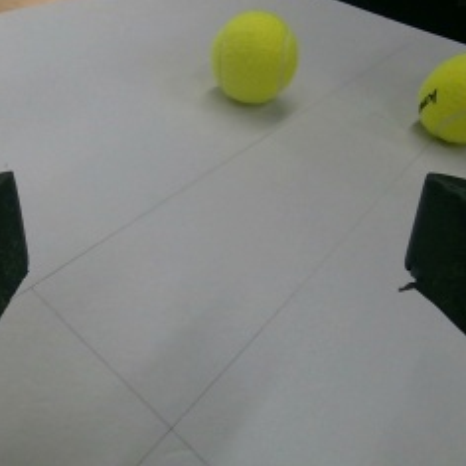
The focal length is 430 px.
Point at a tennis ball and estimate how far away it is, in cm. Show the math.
Position in the image: (255, 44)
Edge pixels: (221, 89), (285, 25)
Size in pixels = √((285 - 221)² + (89 - 25)²) = 91 px
True size ≈ 6.3 cm
Distance = focal length · true size / size in pixels = 430 · 6.3 / 91 = 29.8 cm
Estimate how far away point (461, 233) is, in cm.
7.6
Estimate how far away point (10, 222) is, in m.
0.087
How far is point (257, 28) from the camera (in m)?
0.300
